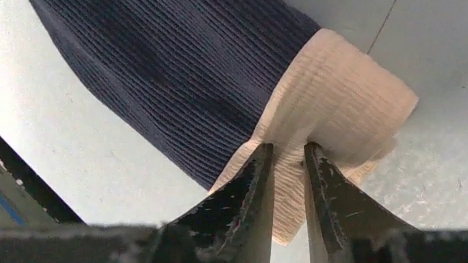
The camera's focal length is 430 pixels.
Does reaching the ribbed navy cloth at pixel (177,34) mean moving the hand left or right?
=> Left, no doubt.
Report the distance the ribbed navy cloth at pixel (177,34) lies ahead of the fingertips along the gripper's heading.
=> Approx. 3.5 centimeters.
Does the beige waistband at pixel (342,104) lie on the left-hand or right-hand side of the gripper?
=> Right, as far as I can tell.
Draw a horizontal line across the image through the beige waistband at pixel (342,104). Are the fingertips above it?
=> No.
